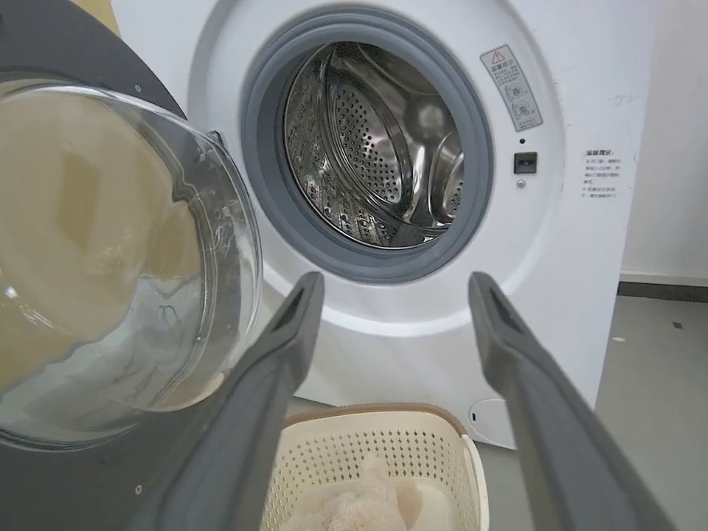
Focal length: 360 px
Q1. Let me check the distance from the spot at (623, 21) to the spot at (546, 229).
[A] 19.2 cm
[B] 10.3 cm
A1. A

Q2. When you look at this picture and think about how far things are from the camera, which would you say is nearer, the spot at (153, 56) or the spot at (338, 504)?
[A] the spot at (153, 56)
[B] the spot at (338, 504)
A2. B

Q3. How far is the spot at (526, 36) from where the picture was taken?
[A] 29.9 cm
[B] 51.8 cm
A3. A

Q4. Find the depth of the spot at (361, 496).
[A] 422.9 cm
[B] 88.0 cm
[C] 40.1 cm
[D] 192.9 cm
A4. C

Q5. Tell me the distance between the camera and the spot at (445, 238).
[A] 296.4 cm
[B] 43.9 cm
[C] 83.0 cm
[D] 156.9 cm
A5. B

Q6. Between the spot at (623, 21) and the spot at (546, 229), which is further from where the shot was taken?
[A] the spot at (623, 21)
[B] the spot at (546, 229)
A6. B

